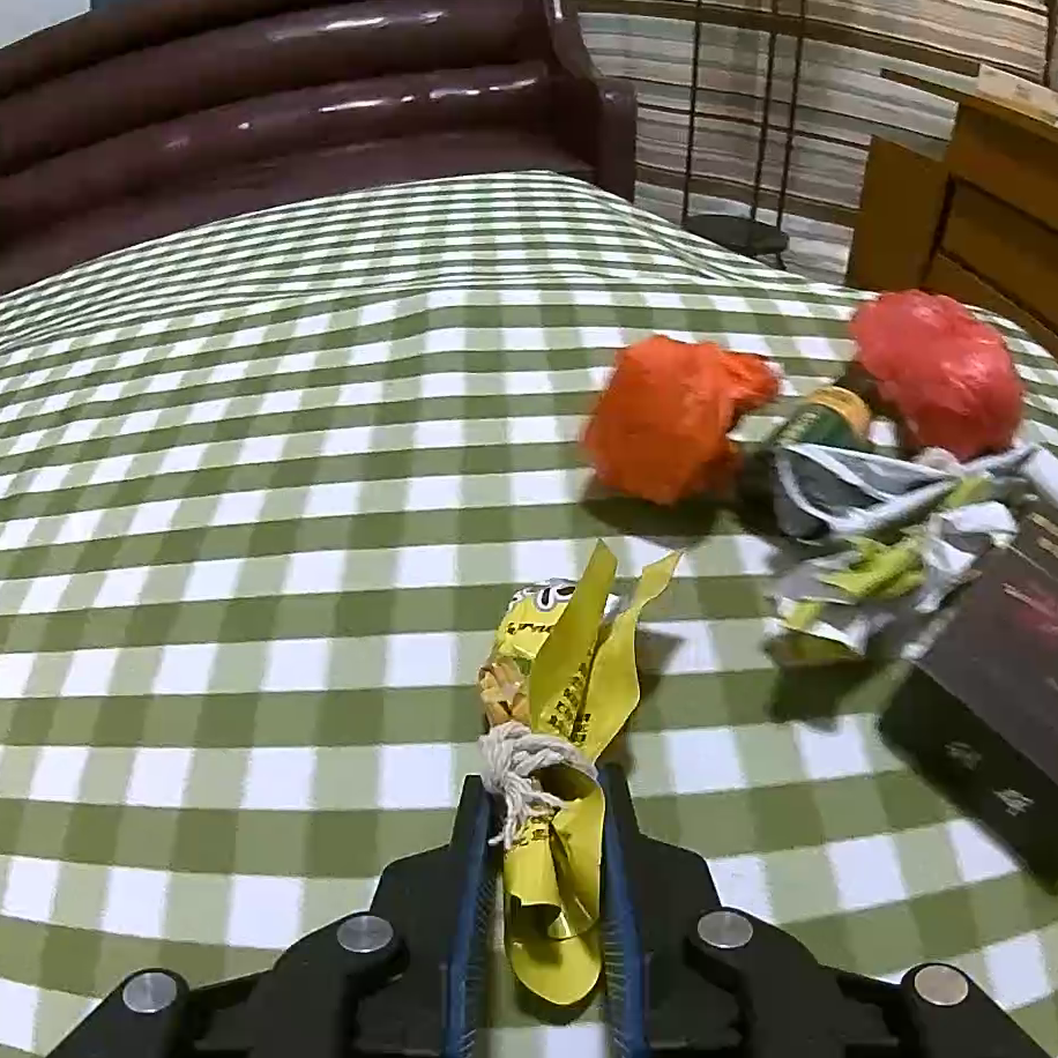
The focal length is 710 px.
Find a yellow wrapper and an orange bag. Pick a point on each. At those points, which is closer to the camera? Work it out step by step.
Yellow wrapper: pixel (579, 686), depth: about 12.5 cm
Orange bag: pixel (669, 405), depth: about 16.2 cm
Compare the depths: 12.5 < 16.2
Closer to the camera: yellow wrapper
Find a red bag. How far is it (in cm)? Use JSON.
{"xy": [938, 364], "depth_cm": 18.2}
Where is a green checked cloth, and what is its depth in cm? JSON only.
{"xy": [79, 661], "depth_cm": 15.4}
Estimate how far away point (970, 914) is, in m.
0.114
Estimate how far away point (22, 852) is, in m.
0.119
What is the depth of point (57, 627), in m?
0.161
